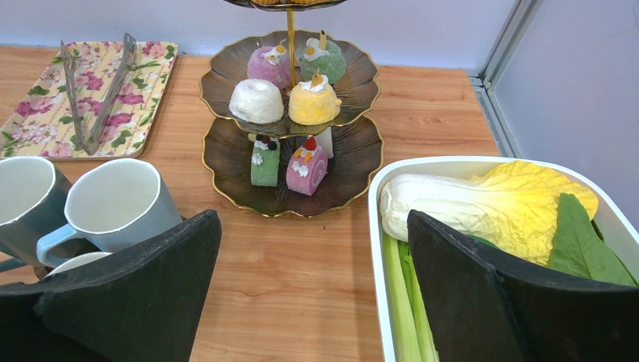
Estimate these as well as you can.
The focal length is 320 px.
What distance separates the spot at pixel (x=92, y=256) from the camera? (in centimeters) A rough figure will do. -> 26 cm
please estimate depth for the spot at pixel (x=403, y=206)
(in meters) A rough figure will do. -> 0.33 m
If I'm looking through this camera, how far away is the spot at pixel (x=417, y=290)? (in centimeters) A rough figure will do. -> 34 cm
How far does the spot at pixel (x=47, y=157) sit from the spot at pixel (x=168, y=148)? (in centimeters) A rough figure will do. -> 17 cm
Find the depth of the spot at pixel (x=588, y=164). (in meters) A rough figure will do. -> 0.43 m
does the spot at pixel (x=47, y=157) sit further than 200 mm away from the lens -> Yes
